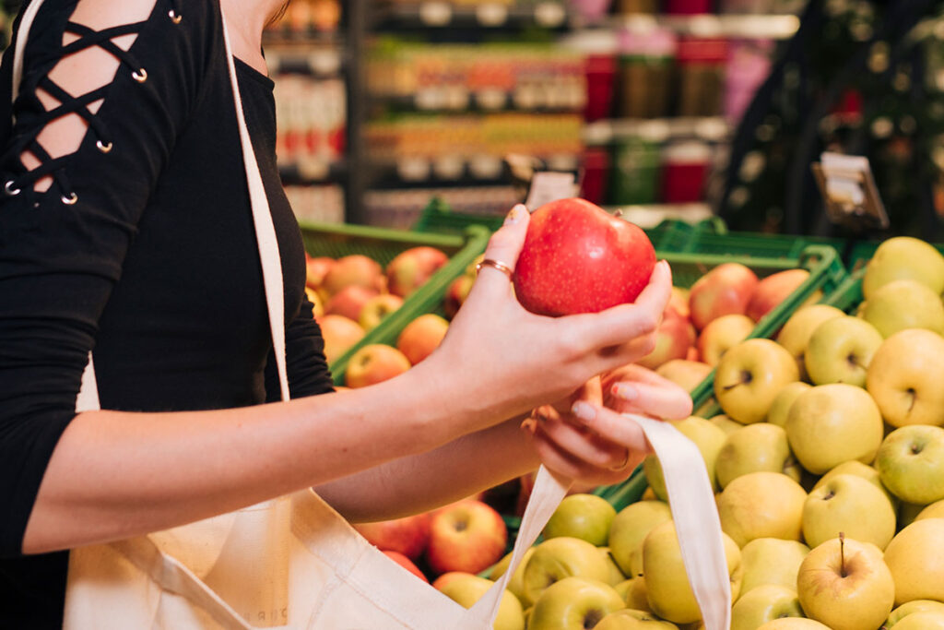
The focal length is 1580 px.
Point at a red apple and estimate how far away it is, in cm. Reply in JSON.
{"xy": [580, 260], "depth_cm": 93.9}
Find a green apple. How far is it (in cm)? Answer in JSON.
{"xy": [833, 427], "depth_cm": 120.8}
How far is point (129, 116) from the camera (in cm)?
83.8
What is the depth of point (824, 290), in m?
1.451
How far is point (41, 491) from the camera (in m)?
0.819
